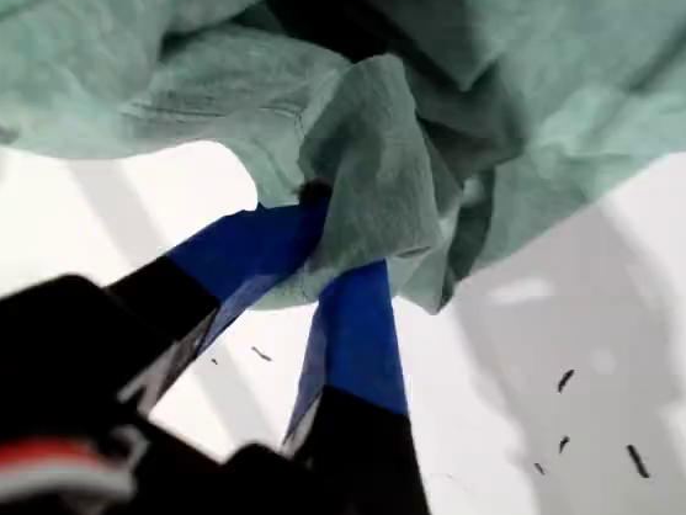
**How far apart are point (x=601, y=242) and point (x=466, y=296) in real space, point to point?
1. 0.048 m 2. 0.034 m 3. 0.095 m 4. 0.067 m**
1

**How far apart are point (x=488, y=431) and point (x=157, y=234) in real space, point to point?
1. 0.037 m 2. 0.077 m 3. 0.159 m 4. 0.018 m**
3

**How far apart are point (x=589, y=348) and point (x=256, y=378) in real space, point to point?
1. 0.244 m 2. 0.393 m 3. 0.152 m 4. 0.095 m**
3

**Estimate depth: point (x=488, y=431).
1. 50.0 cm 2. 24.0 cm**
2

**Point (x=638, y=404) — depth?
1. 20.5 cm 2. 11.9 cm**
1

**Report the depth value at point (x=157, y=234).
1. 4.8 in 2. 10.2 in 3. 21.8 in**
2

